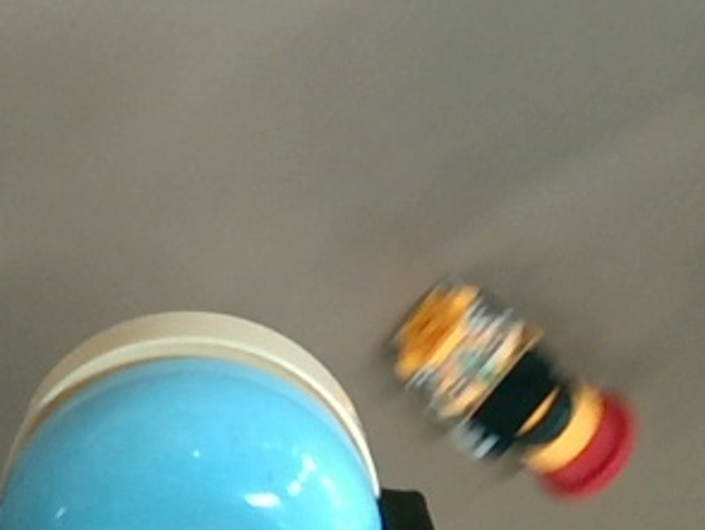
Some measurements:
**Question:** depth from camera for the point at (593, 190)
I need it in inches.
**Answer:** about 12.4 in

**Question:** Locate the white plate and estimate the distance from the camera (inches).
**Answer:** not visible

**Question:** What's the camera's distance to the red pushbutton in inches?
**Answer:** about 11.6 in

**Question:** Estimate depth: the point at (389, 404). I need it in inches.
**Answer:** about 12.6 in

